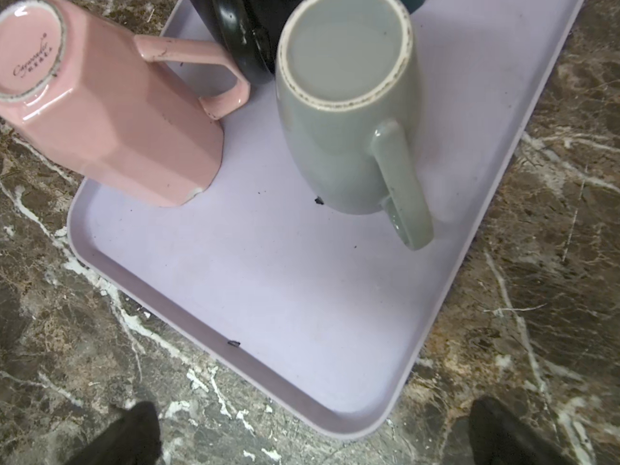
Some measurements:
the pink mug at (96,109)/the grey mug at (334,113) farther from lens:
pink mug
foreground pick, the point at (126,96) vs the point at (295,329):
point at (126,96)
the point at (133,57) z distance from camera (centimeters):
16.2
direct distance the grey mug at (334,113)–the pink mug at (96,109) (centimeters):
11.2
nearer of the point at (557,119) and the point at (101,77):
point at (101,77)
